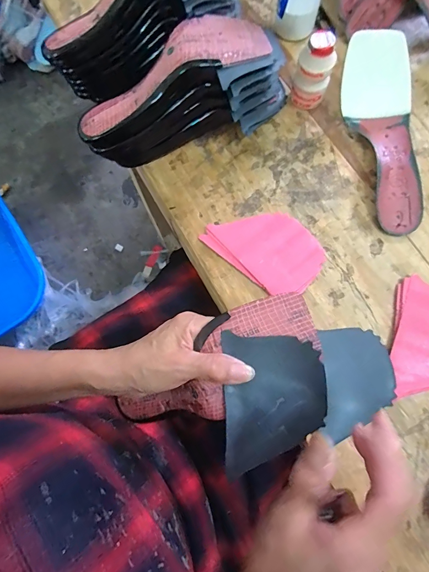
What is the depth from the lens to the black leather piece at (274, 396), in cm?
28.5
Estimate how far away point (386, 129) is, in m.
0.37
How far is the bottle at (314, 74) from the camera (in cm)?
42.7
